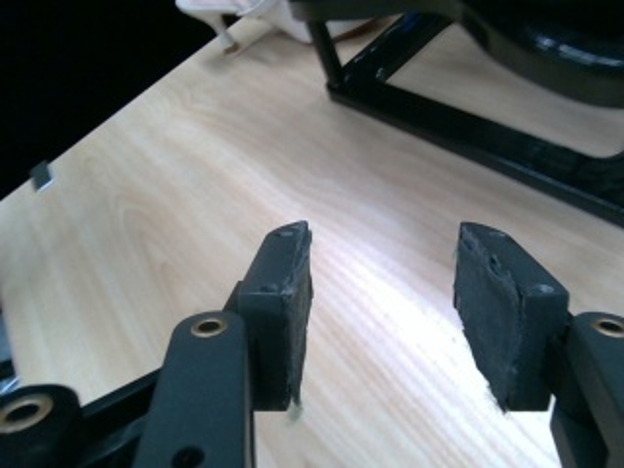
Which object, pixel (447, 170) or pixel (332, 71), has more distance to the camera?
pixel (332, 71)
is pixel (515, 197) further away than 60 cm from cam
no
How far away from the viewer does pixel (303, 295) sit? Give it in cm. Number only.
8.8
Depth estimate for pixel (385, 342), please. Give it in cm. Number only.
22.5
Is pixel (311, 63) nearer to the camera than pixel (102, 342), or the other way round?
pixel (102, 342)
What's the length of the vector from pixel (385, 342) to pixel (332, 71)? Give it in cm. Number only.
22.6
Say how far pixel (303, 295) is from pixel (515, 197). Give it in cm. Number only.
20.2
